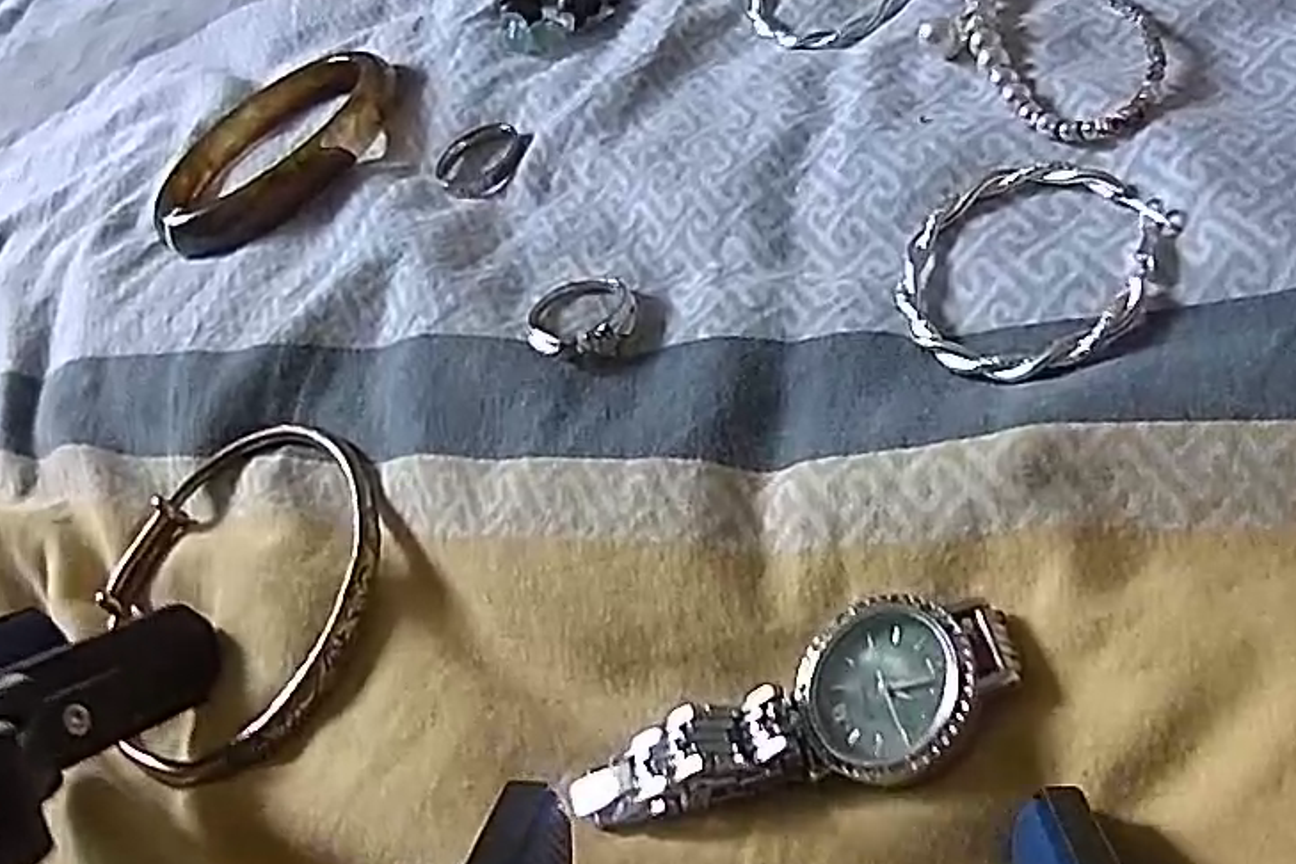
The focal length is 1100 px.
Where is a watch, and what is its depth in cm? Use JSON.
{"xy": [886, 696], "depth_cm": 12.7}
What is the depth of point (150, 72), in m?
0.354
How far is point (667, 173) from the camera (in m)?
0.197
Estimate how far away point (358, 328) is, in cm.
19.9
